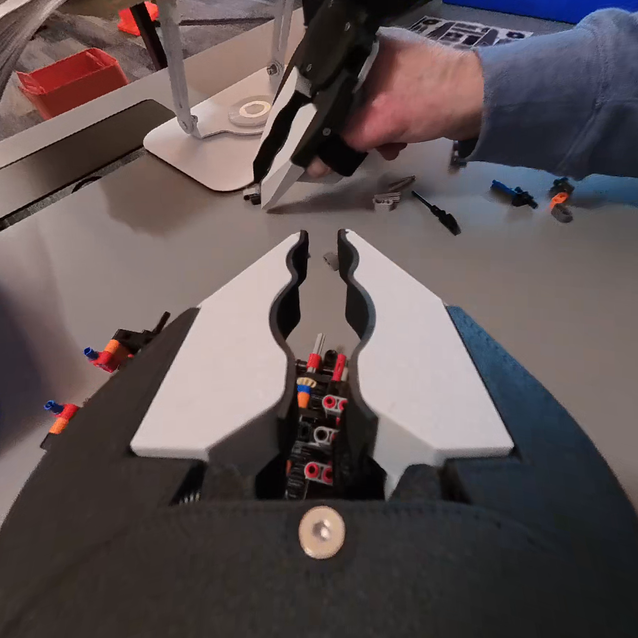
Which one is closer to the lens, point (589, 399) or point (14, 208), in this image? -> Point (589, 399).
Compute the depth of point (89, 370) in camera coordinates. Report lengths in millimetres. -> 260 mm.
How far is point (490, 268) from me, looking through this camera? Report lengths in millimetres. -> 268 mm.
